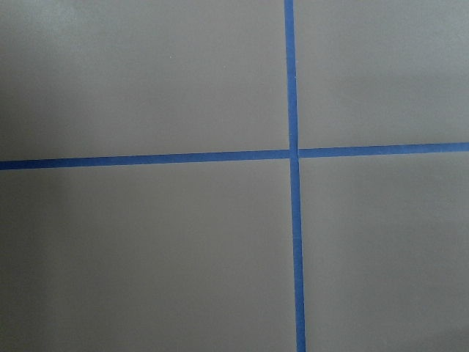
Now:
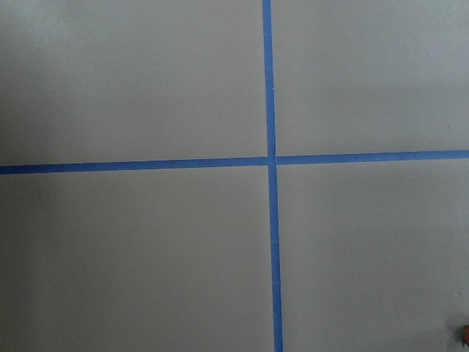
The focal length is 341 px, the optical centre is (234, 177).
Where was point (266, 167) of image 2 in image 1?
[288, 160]
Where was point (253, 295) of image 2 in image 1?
[275, 293]
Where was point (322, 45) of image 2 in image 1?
[347, 30]
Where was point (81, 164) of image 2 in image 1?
[95, 158]
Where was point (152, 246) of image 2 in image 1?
[169, 243]
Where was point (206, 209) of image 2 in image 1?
[225, 204]
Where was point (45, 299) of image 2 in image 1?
[60, 297]
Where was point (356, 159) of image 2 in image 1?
[383, 151]
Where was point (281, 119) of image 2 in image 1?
[304, 109]
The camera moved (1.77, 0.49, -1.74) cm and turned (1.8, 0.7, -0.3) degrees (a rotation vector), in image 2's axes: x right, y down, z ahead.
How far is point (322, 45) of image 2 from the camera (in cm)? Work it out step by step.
In image 1: (347, 30)
Lens distortion: small
Corrected for the turn = (347, 30) rotated by (-1.8, -0.7, 0.3) degrees = (342, 44)
Parallax in x = 342 − 322 = 20 px
Pixels from centre = 342 − 234 = 108 px
Depth = (focal length × move right − pixels from centre × move ahead) / parallax = (341 × 1.77 − 108 × (-1.74)) / 20 = (603.57 − (-187.92)) / 20 = 791.49 / 20 = 39.6 cm
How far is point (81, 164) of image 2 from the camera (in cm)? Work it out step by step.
In image 1: (95, 158)
Lens distortion: small
Corrected for the turn = (95, 158) rotated by (-1.8, -0.7, 0.3) degrees = (90, 168)
Parallax in x = 90 − 81 = 9 px, too small to triangulate
Depth by eye ≈ 40.2 cm
